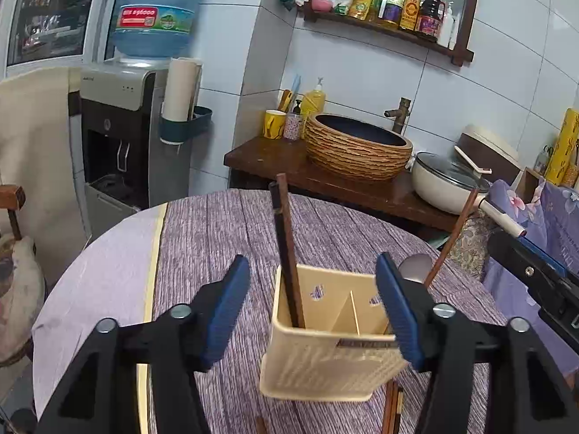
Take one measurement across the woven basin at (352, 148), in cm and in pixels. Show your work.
Actual size: about 33.6 cm
Edge pixels: (305, 133), (404, 164)
Apparent size = sqrt((404 - 305)^2 + (164 - 133)^2) = 104 px
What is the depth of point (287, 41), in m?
1.027
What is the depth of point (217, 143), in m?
0.875
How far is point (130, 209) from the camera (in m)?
0.693
